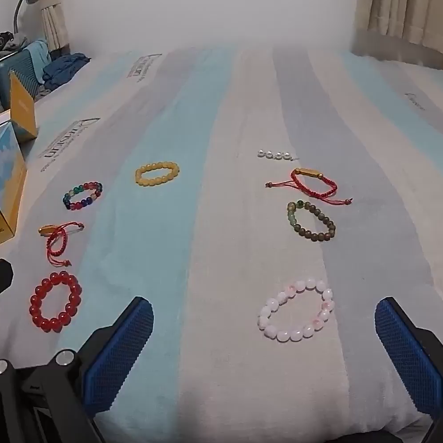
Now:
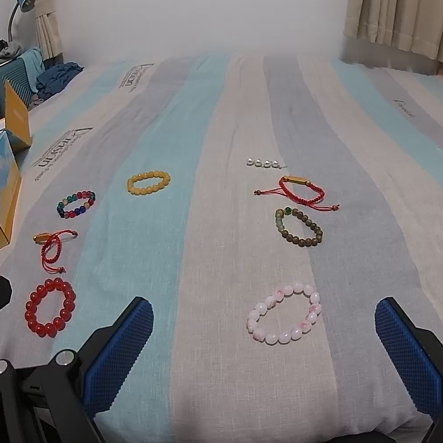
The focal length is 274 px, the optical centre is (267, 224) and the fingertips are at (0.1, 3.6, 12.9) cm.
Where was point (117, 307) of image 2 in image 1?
[122, 303]
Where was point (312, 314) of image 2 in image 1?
[324, 311]
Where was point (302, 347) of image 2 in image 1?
[314, 344]
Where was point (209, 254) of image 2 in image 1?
[220, 248]
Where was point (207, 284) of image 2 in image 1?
[217, 279]
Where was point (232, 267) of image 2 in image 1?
[243, 262]
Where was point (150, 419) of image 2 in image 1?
[158, 417]
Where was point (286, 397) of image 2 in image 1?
[296, 395]
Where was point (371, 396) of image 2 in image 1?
[382, 394]
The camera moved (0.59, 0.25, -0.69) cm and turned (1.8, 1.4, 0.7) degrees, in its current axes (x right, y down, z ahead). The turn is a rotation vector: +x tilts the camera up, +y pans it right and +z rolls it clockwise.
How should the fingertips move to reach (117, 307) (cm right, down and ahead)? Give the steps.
Same point in image 1: (122, 303)
Lens distortion: too large to triangulate
Depth by eye: about 24.8 cm
Right of the camera: about -15.8 cm
Down from the camera: about 8.7 cm
Offset = (right, down, depth) - fingertips = (-15.8, 8.7, 24.8) - (0.1, 3.6, 12.9) = (-15.9, 5.1, 11.9) cm
Between the fingers? no
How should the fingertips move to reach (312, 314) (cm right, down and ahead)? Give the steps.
Same point in image 1: (324, 311)
Lens distortion: small
With the camera's turn undone = (324, 311) rotated by (-1.8, -1.4, -0.7) degrees = (319, 319)
Parallax in x = 319 - 312 = 7 px, too small to triangulate
Depth by eye: about 25.8 cm
Right of the camera: about 4.4 cm
Down from the camera: about 8.8 cm
Offset = (right, down, depth) - fingertips = (4.4, 8.8, 25.8) - (0.1, 3.6, 12.9) = (4.3, 5.2, 12.9) cm
Between the fingers? no
